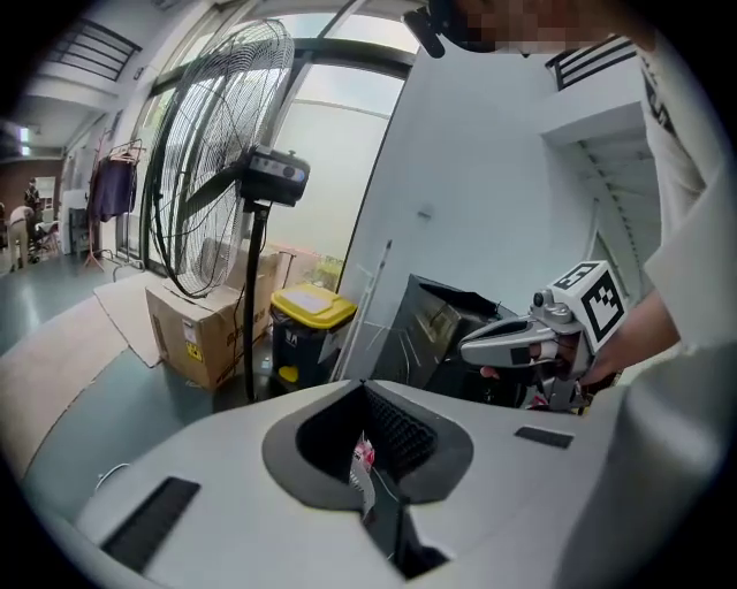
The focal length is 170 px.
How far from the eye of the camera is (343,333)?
1.03 m

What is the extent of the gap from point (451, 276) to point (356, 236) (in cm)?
67.4

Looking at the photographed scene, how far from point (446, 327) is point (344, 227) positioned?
1081mm

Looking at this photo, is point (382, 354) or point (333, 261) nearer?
point (382, 354)

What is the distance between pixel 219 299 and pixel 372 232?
0.89 metres

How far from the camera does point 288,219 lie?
1.22 m

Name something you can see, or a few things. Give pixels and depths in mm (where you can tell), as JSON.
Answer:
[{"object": "cardboard box", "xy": [197, 328]}, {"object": "yellow-lidded bin", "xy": [309, 328], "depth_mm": 744}]

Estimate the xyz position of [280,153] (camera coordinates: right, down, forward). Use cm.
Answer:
(-22.9, -38.5, 36.2)

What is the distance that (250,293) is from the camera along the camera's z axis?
53.6cm

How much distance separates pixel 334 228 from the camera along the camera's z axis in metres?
1.25

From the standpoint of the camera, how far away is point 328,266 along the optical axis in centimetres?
132.7

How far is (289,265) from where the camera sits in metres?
1.14

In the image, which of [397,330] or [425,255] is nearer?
[397,330]

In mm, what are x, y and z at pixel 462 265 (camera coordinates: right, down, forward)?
(643, -210, 1064)

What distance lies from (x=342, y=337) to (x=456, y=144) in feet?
4.66

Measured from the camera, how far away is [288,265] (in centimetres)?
114.1

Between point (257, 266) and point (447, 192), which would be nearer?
point (257, 266)

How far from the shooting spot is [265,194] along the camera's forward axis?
39.7cm
